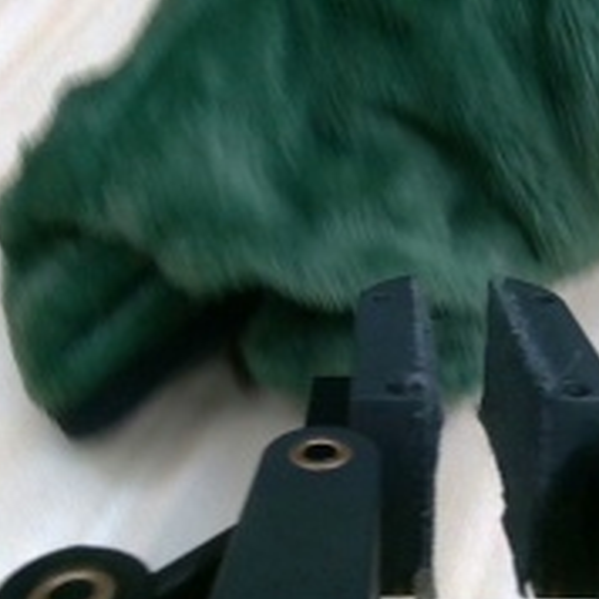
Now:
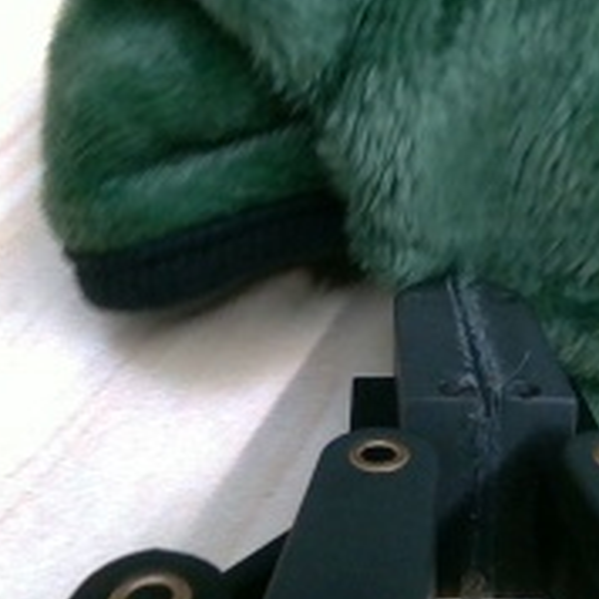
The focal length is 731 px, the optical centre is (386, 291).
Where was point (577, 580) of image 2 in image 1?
on the gripper
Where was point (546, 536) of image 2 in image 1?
on the gripper
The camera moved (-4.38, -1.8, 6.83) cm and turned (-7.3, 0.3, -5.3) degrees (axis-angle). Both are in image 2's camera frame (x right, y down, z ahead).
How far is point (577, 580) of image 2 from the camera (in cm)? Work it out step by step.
Match in image 1: it moves with the camera, so can't triangulate
Estimated depth ≈ 6.9 cm
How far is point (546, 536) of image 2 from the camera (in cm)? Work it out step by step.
Match in image 1: it moves with the camera, so can't triangulate
Estimated depth ≈ 7.6 cm
